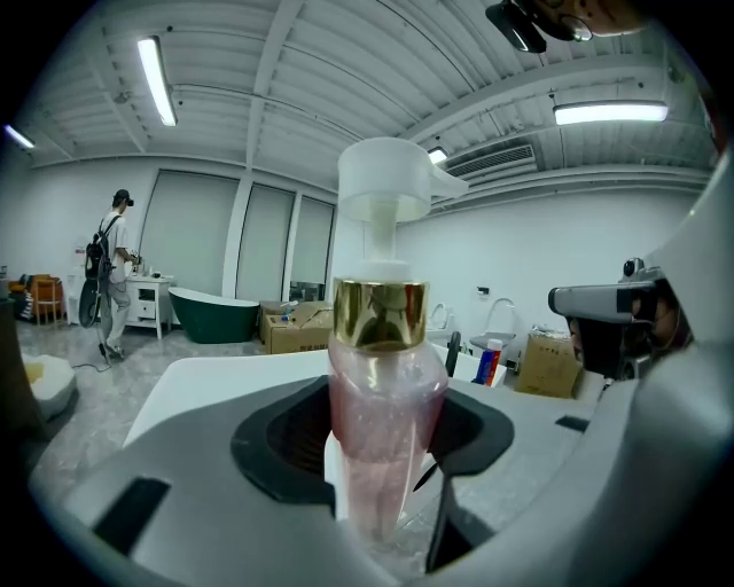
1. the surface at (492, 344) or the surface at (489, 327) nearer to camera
The surface at (492, 344).
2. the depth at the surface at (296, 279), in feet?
10.8 ft.
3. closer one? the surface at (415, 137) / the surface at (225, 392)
The surface at (225, 392).
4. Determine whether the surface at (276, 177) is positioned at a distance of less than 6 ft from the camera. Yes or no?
No.
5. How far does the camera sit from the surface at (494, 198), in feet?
7.6 ft.
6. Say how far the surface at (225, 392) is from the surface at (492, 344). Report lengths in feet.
3.5 ft.
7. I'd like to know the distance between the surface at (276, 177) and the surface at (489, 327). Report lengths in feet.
14.8 ft.
